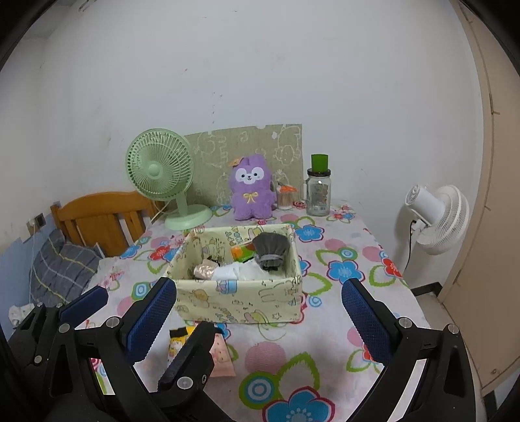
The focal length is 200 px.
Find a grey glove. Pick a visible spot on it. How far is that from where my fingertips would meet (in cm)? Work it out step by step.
Where the fingertips would meet: pixel (260, 277), depth ≈ 12.9 cm
Grey glove: pixel (271, 248), depth ≈ 30.8 cm
Ahead = object depth − fingertip depth = 30.8 − 12.9 = 17.9 cm
Right of the fingertips ≈ 1.9 cm
Down from the fingertips ≈ 0.4 cm
Distance = √(ahead² + right² + down²) = √(17.9² + 1.9² + 0.4²) = 18.0 cm
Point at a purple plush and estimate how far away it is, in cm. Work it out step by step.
Pixel: (252, 188)
Edges: (231, 192), (270, 184)
Size in the image = √((270 − 231)² + (192 − 184)²) = 40 px
True size ≈ 12.9 cm
Distance = focal length × true size / size in the image = 200 × 12.9 / 40 = 64.5 cm
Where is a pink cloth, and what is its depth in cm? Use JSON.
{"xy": [223, 359], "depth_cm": 22.5}
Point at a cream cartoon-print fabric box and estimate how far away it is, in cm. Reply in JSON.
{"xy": [240, 302], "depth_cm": 26.0}
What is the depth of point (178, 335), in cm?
24.8
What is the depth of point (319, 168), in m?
0.557
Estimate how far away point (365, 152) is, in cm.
64.5
